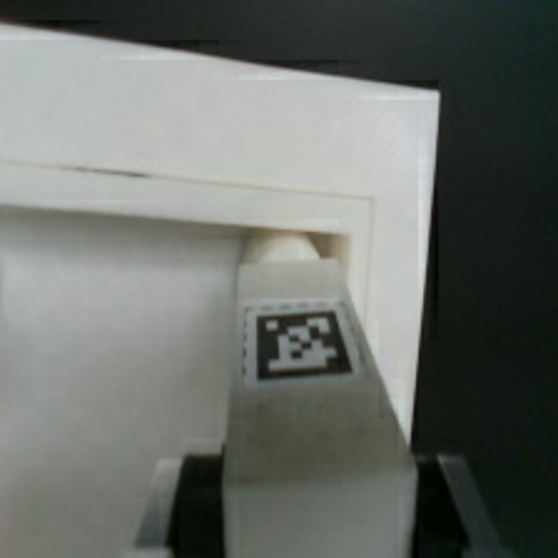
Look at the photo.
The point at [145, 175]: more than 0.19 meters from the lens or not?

no

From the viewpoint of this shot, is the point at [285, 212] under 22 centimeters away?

yes

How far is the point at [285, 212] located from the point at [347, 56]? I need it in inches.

1.9 inches

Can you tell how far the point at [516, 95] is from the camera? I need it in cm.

16.2 centimeters

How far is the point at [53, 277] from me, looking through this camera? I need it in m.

0.141 meters

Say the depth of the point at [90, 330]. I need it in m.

0.146 meters

